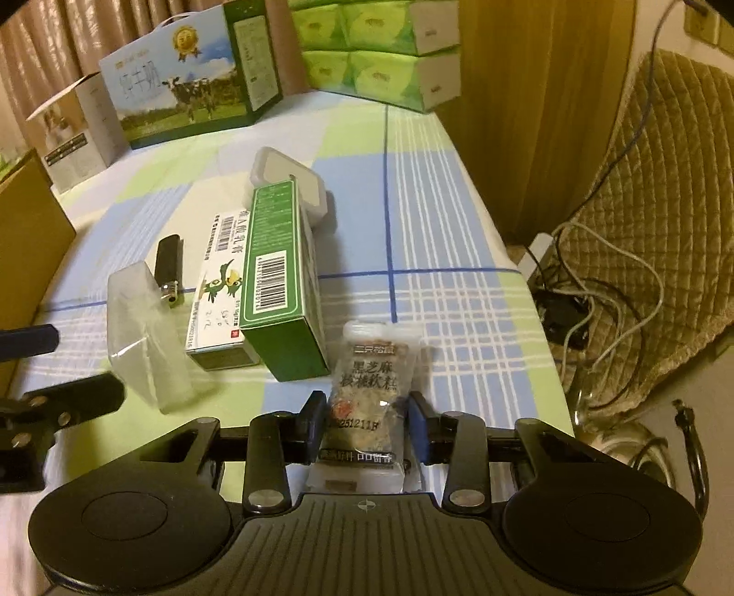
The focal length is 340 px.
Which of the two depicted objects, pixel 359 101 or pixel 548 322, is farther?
pixel 548 322

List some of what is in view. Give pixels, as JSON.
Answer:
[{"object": "quilted chair", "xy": [652, 193]}, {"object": "clear snack packet", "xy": [369, 394]}]

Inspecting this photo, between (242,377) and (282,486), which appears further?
(242,377)

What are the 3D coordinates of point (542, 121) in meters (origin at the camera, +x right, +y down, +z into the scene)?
(0.359, -0.399, 0.547)

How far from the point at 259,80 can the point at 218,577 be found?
57.0cm

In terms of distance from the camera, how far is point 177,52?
326 mm

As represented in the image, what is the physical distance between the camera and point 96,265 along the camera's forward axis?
281 mm

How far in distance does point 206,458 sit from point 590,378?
0.399 m

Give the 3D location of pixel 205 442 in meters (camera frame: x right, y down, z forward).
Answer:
(-0.040, 0.031, 0.075)

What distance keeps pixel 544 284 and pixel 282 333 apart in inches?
23.00

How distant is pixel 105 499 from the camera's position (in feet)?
0.146

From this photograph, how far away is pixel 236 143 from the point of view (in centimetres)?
39.8

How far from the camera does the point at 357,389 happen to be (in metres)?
0.138

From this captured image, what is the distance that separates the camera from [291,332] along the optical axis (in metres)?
0.154

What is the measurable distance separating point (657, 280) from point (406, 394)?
56.2cm

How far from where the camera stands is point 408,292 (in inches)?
8.70

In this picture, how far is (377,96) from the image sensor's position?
1.391ft

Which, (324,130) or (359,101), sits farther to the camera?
(359,101)
